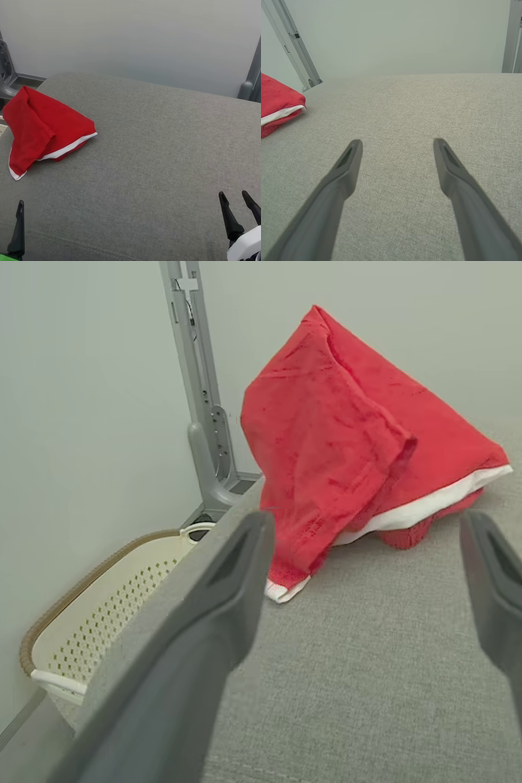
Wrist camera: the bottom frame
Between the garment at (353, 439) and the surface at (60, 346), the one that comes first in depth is the garment at (353, 439).
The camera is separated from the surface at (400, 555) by 321 millimetres.
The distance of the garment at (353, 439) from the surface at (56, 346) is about 497 millimetres.
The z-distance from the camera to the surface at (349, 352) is 321 millimetres.
